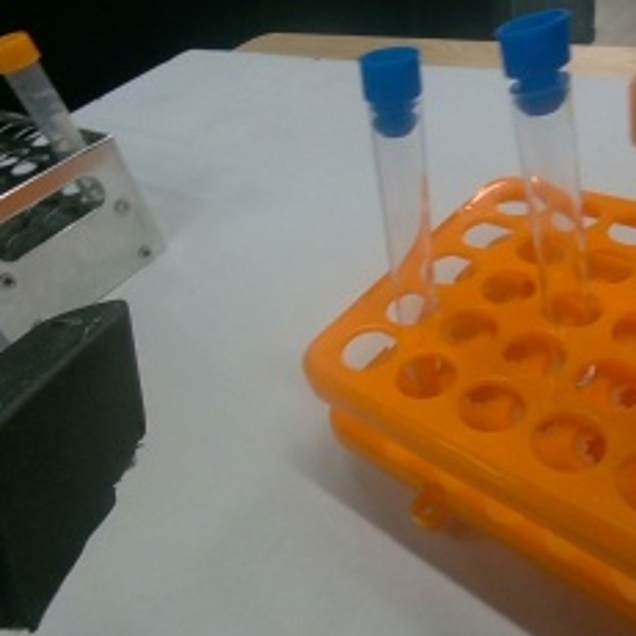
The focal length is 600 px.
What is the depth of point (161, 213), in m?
0.39
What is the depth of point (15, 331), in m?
0.30
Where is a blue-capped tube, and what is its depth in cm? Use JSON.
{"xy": [389, 64], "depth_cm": 14.8}
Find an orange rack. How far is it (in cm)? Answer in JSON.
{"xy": [494, 400], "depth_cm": 16.8}
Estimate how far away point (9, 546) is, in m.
0.06
